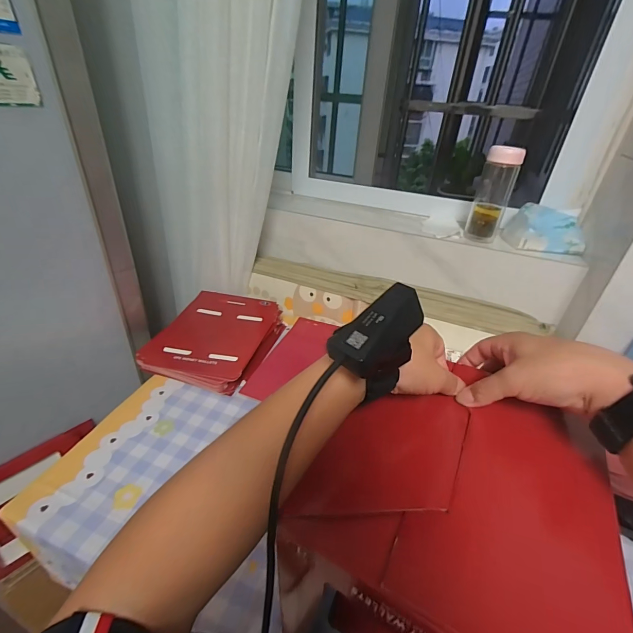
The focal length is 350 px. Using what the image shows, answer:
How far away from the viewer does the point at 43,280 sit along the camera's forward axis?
0.635m

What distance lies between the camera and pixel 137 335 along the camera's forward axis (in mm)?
716

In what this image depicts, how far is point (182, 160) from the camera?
2.386 ft

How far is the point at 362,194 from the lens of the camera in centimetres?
92.9

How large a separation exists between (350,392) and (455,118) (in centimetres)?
106.6

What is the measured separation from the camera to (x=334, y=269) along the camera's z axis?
851mm

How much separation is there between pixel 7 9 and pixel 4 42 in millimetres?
36

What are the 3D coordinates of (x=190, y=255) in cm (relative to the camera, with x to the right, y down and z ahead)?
(-30.7, -14.9, 84.4)

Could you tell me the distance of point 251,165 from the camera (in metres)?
0.703

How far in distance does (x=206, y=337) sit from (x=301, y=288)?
0.247 m

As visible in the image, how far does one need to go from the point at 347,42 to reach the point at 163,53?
2.024 feet

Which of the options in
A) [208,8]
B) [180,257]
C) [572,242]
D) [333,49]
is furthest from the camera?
[333,49]

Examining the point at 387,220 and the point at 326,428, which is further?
the point at 387,220

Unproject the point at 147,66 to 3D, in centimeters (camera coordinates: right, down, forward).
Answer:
(-32.1, -47.5, 65.9)

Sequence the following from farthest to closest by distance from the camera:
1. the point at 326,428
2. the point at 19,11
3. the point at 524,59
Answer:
1. the point at 524,59
2. the point at 19,11
3. the point at 326,428

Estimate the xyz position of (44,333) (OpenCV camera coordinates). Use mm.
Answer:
(-607, 38, 774)

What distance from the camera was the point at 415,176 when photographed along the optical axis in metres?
1.074

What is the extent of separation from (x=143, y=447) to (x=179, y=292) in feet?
1.571

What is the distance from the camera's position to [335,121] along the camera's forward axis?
3.612 feet

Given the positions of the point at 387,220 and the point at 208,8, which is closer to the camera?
the point at 208,8

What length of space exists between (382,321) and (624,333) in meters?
0.644

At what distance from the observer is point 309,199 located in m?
0.958

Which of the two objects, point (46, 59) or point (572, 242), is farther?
point (572, 242)
